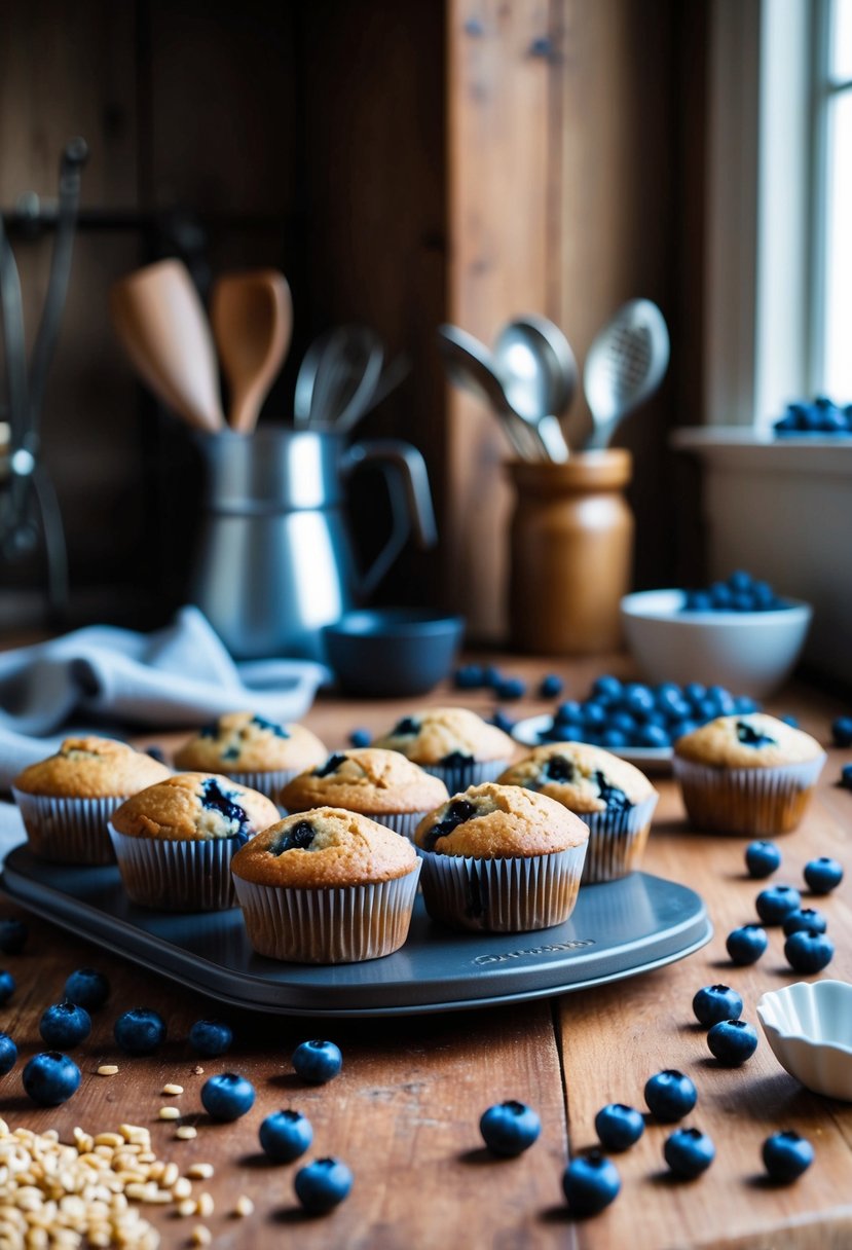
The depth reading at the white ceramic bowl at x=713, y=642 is 1.4m.
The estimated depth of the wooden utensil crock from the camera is 1.6m.
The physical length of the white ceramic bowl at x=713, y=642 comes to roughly 0.1m.
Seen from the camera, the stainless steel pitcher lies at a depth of 1.6m.
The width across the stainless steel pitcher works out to 0.2m.
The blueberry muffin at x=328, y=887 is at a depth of 1.0m.
